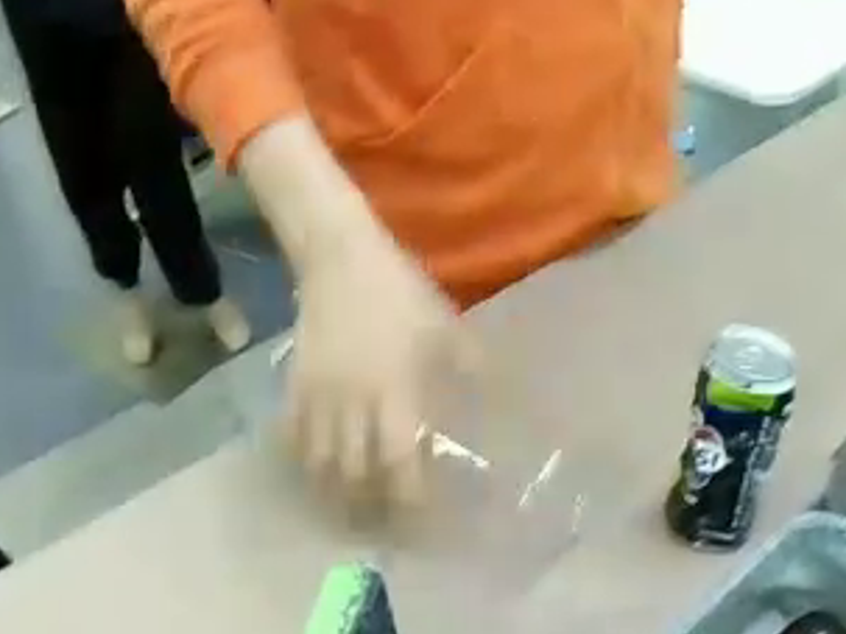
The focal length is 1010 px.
Operator: Tell me the width of the dark can in the real world. (in inches)
Robot: 2.0 inches
Operator: What distance separates the dark can from the camera? (in inches)
Robot: 21.3 inches
